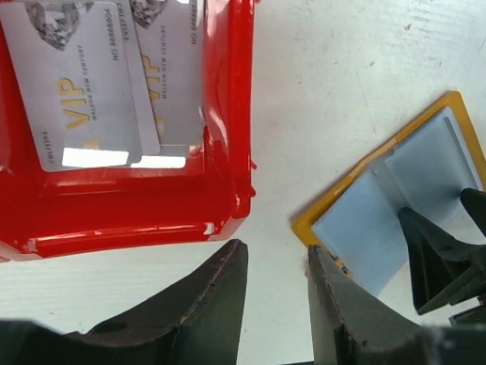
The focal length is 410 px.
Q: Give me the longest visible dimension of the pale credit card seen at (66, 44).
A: 0.084 m
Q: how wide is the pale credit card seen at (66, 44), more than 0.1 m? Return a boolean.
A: false
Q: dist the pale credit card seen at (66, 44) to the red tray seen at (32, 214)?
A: 0.090 m
